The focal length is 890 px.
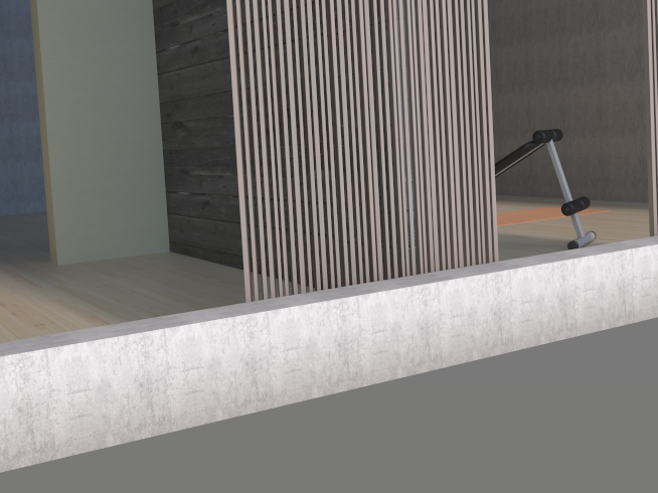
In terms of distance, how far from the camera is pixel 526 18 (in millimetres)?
9104

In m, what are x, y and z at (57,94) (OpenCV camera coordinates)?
(-1.83, -1.04, 6.10)

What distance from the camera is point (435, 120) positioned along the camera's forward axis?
335 centimetres

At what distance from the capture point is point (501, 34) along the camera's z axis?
9.47 m

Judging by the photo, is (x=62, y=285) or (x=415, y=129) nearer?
(x=415, y=129)

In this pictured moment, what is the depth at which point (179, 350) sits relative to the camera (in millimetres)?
2699

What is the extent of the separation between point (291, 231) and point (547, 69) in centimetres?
654

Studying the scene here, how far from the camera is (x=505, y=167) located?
5.74 m

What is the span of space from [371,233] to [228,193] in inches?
95.9

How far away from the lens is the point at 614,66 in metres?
8.17

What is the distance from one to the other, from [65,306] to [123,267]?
1.31 m

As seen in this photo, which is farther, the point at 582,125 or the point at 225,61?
the point at 582,125

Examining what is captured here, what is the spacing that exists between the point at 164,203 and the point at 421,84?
3583 millimetres

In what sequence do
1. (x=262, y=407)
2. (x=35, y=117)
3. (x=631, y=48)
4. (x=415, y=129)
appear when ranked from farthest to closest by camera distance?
(x=35, y=117) → (x=631, y=48) → (x=415, y=129) → (x=262, y=407)

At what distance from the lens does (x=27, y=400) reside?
8.20 feet

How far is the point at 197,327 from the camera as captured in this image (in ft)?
8.93

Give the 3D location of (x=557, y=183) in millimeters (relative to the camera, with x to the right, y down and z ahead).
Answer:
(2344, -642, 9006)

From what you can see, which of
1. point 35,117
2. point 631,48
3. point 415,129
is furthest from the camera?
point 35,117

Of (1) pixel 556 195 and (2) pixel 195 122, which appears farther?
(1) pixel 556 195

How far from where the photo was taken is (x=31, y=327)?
4145mm

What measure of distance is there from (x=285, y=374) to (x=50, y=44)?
4020mm

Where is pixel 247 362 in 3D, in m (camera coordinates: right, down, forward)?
(-0.25, 0.36, 2.81)

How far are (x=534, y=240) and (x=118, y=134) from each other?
2.99 m
